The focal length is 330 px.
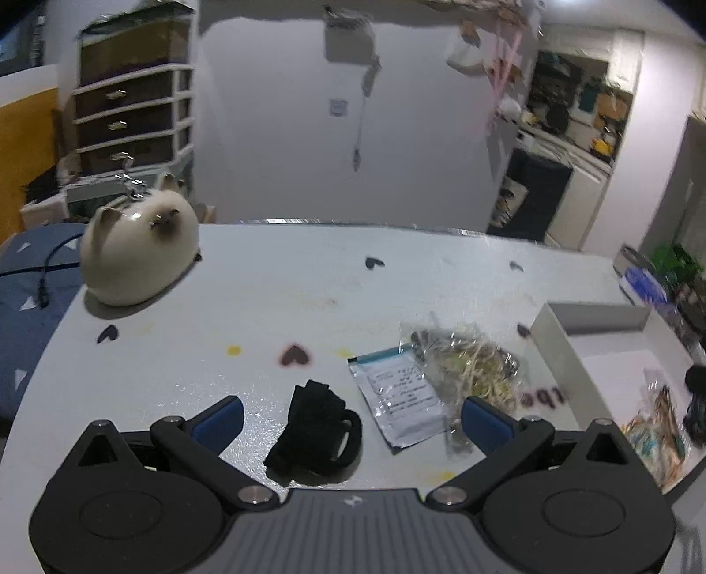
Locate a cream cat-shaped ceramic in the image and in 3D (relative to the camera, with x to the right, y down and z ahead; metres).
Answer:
(139,256), at (-0.234, -0.073, 0.304)

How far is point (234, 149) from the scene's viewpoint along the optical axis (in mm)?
931

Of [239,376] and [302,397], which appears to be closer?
[302,397]

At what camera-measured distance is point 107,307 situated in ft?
1.07

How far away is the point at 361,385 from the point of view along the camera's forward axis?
0.30 m

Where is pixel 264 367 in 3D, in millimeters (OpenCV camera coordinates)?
(-82, 42, 301)

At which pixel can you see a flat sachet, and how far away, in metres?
(404,400), 0.291 metres

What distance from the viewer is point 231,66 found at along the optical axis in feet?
2.39

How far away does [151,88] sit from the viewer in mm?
564

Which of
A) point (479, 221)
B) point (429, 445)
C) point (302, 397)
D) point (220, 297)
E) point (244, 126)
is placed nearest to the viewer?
point (302, 397)

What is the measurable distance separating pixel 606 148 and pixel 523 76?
1.25 meters

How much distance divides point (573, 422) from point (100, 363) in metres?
0.51

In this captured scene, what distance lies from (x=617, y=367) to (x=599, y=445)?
16.51 inches

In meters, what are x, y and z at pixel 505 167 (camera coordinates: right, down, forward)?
(0.599, -0.605, 1.077)

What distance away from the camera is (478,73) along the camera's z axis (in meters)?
0.81

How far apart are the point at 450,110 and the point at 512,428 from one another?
114.8cm

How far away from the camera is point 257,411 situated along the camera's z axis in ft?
0.87

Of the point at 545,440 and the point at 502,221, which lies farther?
the point at 502,221

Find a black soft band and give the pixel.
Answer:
(316, 426)

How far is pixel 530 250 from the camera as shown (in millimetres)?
571
